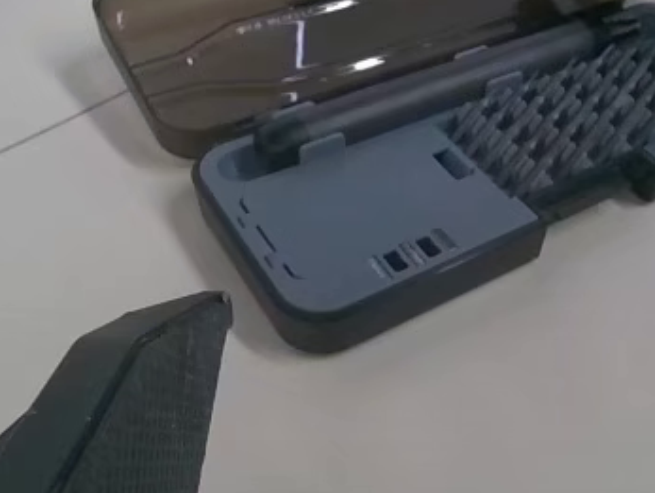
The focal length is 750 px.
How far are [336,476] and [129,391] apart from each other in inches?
4.16

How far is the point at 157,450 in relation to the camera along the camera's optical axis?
0.079 metres

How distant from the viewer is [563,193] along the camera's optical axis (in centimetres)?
22.4

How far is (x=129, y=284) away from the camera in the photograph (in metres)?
0.218

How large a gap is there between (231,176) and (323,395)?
0.078m

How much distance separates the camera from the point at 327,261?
20.7cm

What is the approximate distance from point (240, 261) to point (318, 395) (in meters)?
0.047

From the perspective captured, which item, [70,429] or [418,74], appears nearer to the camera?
[70,429]

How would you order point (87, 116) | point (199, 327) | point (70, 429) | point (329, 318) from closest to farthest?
1. point (70, 429)
2. point (199, 327)
3. point (329, 318)
4. point (87, 116)

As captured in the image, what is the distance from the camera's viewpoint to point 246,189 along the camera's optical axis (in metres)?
0.228

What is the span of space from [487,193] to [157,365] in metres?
0.157

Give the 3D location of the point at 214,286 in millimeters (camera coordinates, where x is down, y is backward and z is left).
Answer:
(11, -217, 31)

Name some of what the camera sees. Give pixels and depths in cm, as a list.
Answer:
- tray [491, 174]: 22.7 cm

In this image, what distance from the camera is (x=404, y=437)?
178mm

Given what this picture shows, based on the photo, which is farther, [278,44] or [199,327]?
[278,44]

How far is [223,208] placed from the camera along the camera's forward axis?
0.734 feet

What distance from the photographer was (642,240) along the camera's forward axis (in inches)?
8.67

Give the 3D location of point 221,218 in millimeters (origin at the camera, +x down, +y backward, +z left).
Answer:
(-8, -223, 30)
